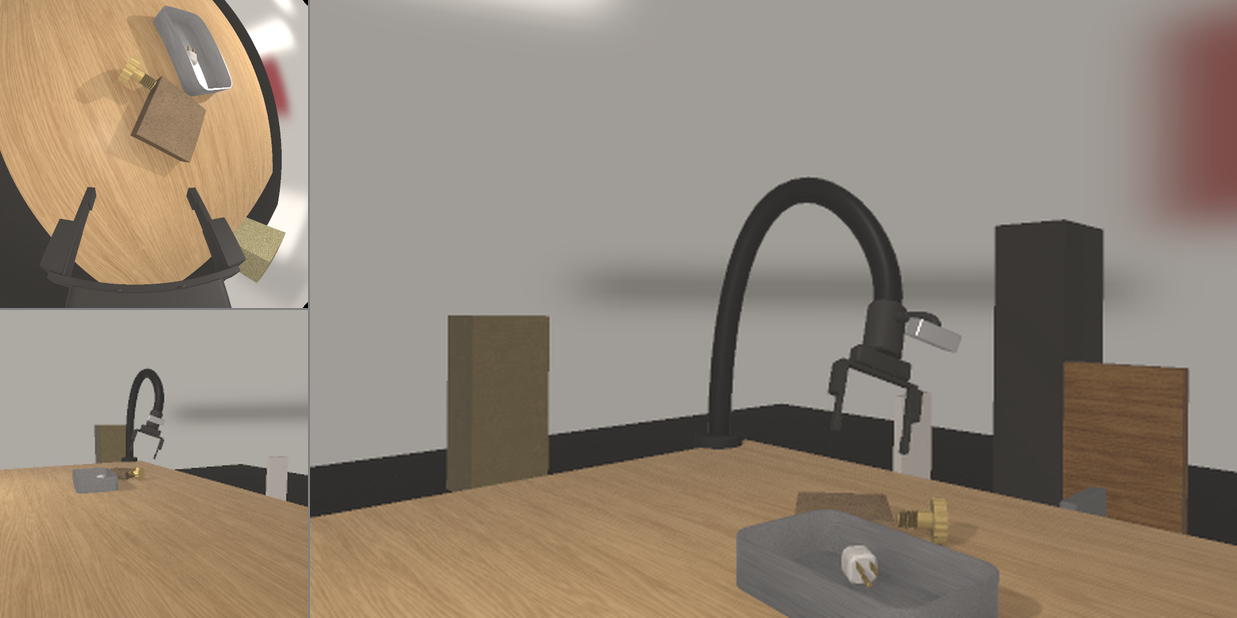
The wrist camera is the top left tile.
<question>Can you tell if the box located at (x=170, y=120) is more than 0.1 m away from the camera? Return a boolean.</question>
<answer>True</answer>
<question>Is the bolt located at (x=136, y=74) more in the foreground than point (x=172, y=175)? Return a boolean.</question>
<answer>True</answer>
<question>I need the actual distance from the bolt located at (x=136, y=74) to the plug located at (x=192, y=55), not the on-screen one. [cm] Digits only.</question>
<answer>14.0</answer>
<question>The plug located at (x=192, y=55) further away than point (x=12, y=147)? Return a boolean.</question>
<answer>True</answer>
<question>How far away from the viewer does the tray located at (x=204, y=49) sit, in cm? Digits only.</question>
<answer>28.1</answer>
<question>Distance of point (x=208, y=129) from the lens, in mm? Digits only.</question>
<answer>293</answer>
